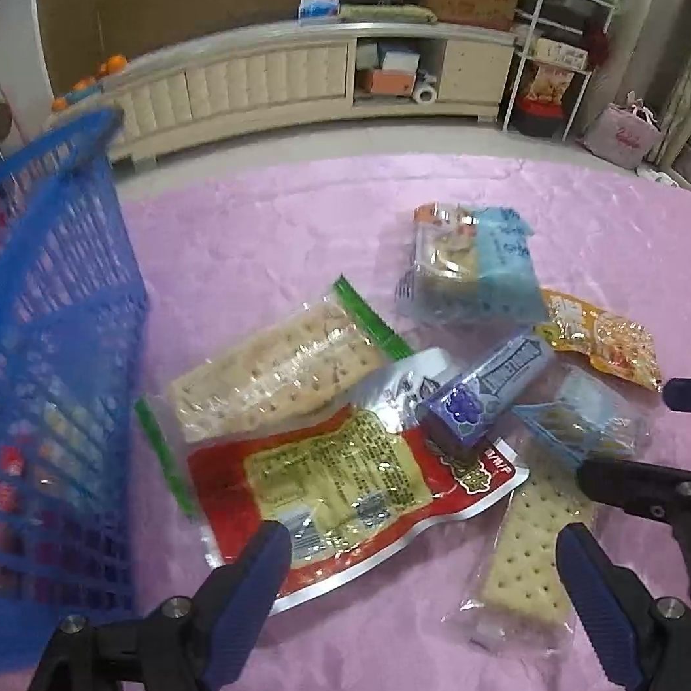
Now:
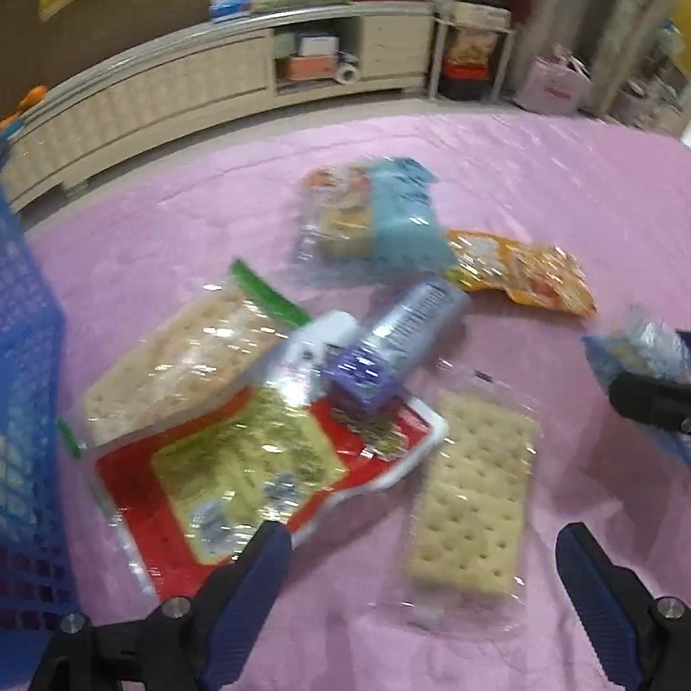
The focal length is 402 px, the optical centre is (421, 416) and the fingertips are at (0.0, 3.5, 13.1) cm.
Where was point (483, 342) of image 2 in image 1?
[565, 400]
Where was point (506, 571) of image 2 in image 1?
[563, 603]
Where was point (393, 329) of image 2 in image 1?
[490, 374]
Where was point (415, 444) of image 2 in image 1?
[498, 483]
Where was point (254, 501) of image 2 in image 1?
[344, 515]
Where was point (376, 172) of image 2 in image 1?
[481, 219]
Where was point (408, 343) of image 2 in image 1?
[502, 390]
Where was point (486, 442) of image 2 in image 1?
[559, 488]
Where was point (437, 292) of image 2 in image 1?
[531, 346]
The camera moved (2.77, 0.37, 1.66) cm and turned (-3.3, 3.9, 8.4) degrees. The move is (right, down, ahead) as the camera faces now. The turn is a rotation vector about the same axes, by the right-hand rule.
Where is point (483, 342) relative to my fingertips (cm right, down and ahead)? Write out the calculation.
Match in image 1: (565, 400)
Lens distortion: too large to triangulate
Estimated depth ≈ 19.5 cm
Right of the camera = (x - centre x) * depth / focal length = (483 - 421) * 19.5 / 402 = 3.0 cm
Down from the camera = (y - centre y) * depth / focal length = (342 - 416) * 19.5 / 402 = -3.6 cm
From the fingertips = (right, down, depth) - fingertips = (3.0, -3.6, 19.5) - (0.0, 3.5, 13.1) = (3.0, -7.1, 6.4) cm
Between the fingers? no
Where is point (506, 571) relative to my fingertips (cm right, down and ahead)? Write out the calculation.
Match in image 1: (563, 603)
Lens distortion: too large to triangulate
Estimated depth ≈ 14.0 cm
Right of the camera ≈ 3.2 cm
Down from the camera ≈ 5.8 cm
From the fingertips = (right, down, depth) - fingertips = (3.2, 5.8, 14.0) - (0.0, 3.5, 13.1) = (3.2, 2.3, 0.9) cm
Between the fingers? no
